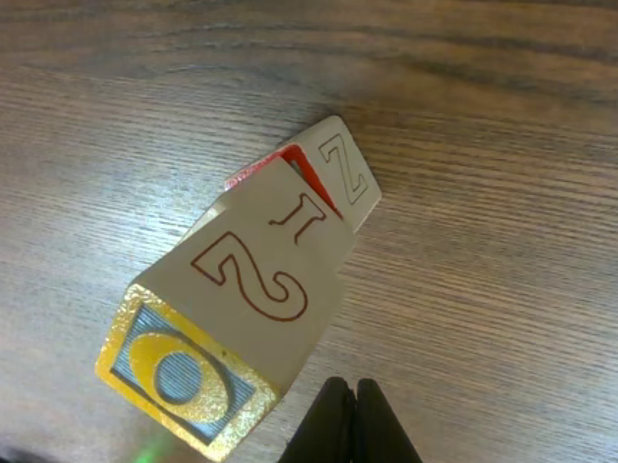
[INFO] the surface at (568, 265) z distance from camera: 14 centimetres.
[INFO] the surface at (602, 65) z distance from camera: 11 centimetres.
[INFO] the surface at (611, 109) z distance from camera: 11 centimetres.
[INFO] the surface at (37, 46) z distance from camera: 18 centimetres.
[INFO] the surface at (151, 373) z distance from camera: 9 centimetres.
